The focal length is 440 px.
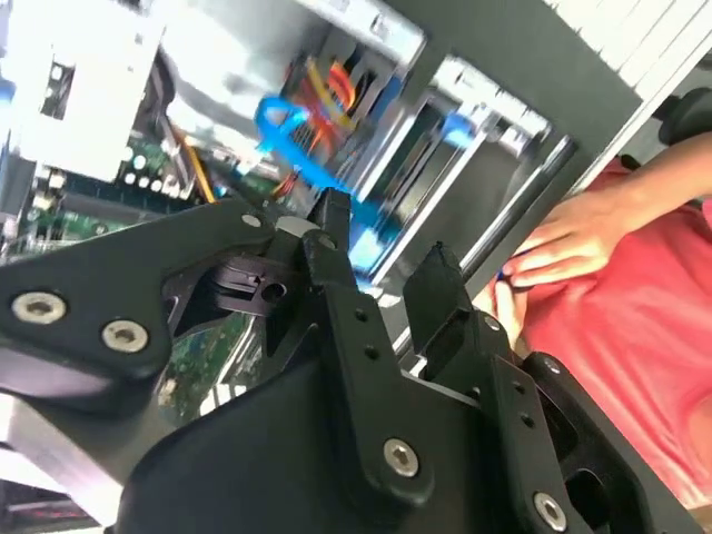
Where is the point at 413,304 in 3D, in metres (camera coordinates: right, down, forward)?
(0.020, 0.013, 0.152)

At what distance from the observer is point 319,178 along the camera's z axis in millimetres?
191

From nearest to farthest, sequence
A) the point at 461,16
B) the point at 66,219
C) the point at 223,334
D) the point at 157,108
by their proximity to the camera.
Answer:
the point at 461,16 → the point at 157,108 → the point at 66,219 → the point at 223,334

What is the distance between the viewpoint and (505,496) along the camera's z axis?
0.221ft

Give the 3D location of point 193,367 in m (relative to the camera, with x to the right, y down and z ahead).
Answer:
(-0.162, 0.103, 0.443)

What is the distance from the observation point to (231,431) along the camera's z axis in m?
0.06

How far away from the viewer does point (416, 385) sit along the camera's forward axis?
8.6 cm

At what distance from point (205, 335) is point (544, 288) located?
58.9 centimetres

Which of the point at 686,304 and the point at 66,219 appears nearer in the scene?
the point at 66,219

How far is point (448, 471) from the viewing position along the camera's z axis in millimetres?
71

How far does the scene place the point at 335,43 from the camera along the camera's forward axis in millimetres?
305

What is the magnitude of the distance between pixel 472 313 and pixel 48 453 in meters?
0.10

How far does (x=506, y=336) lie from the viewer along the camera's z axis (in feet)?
0.40

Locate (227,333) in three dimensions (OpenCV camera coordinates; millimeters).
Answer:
(-111, 60, 388)

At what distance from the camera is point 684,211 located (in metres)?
0.68

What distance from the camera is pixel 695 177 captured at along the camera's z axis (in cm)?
56.5

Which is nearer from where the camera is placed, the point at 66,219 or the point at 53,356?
the point at 53,356

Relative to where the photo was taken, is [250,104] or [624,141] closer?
[250,104]

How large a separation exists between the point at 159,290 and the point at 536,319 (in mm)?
809

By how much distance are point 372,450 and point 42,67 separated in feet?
0.51

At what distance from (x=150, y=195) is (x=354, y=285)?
26.9cm

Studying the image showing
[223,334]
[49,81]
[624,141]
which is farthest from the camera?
[624,141]
